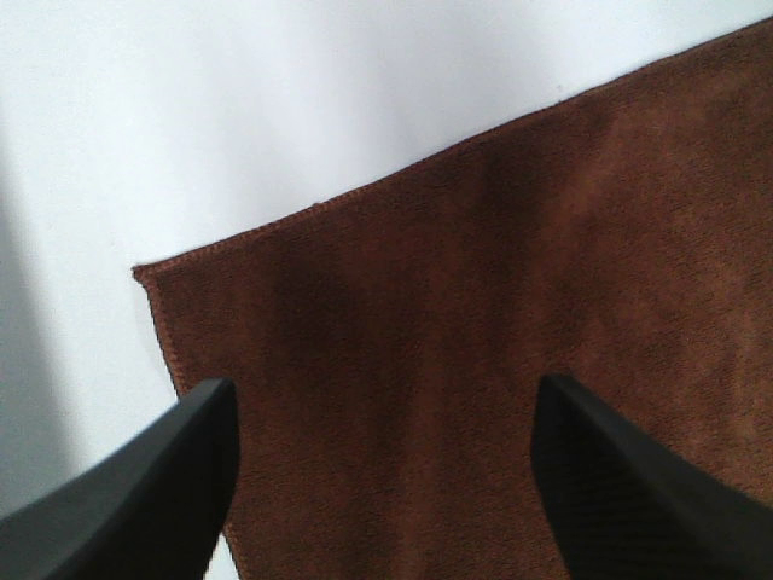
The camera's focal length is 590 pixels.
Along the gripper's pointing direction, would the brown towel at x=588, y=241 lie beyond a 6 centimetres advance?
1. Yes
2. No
1
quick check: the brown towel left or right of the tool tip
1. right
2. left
1
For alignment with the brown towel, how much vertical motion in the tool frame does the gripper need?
up 0.1 centimetres
